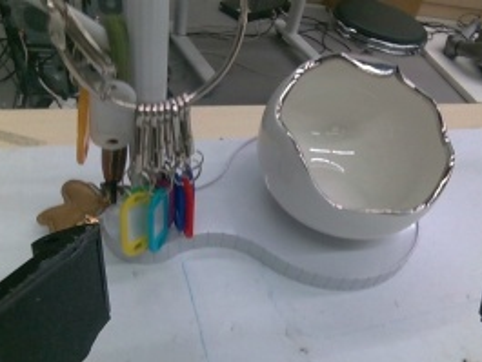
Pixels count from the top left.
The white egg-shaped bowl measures 12.6 cm across.
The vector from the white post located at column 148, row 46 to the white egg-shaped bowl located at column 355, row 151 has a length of 19.9 cm.
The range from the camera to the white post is 18.0 cm.
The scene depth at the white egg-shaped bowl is 32.7 cm.
